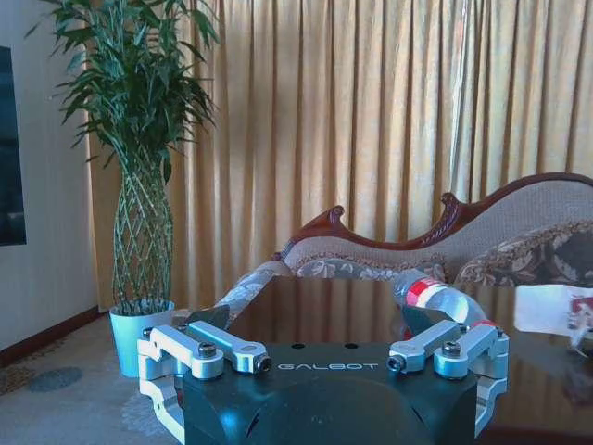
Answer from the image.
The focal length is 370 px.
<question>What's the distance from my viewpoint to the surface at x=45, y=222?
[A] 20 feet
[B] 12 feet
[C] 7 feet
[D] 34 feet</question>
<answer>[C]</answer>
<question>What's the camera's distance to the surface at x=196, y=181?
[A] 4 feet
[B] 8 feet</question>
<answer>[B]</answer>
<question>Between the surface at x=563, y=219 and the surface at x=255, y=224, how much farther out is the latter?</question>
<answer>3 feet</answer>
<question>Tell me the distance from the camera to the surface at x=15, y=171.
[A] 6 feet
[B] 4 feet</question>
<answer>[A]</answer>
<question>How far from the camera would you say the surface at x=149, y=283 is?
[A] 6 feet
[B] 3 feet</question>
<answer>[A]</answer>
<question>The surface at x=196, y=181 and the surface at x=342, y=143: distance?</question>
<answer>3 feet</answer>
